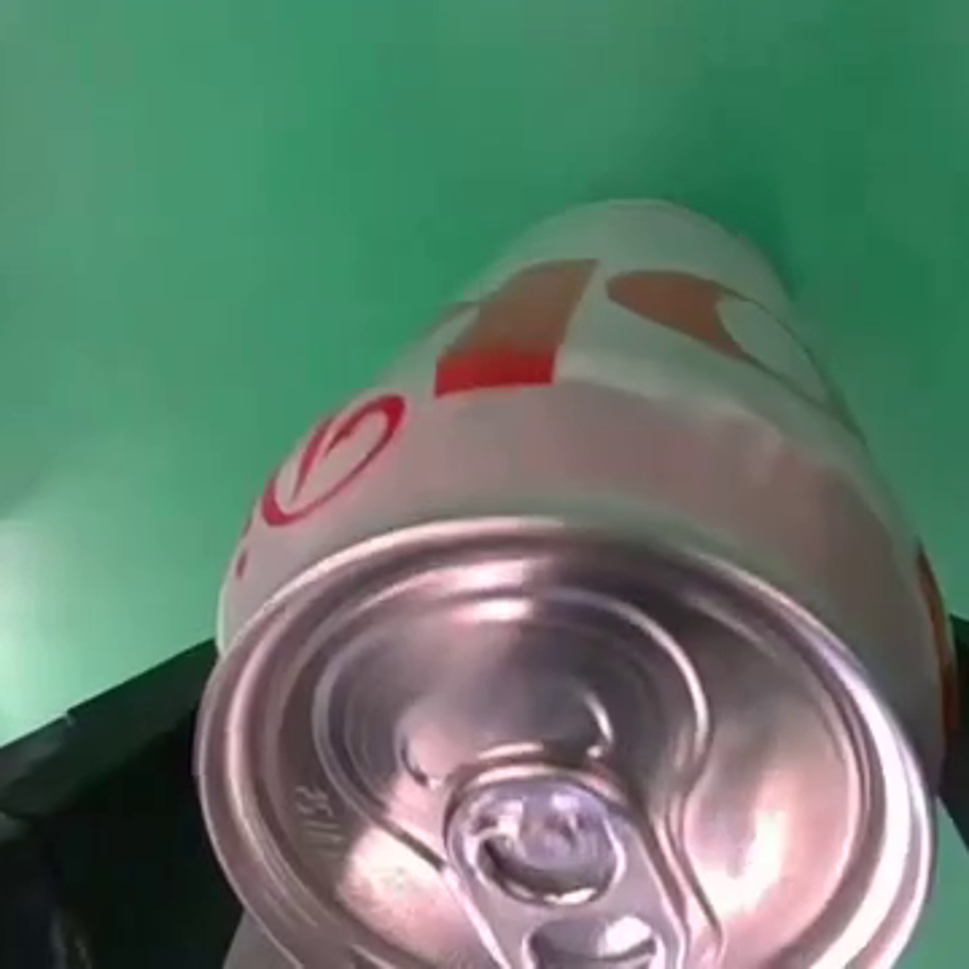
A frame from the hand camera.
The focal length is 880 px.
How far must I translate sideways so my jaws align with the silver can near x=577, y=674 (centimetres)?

left by 0.6 centimetres

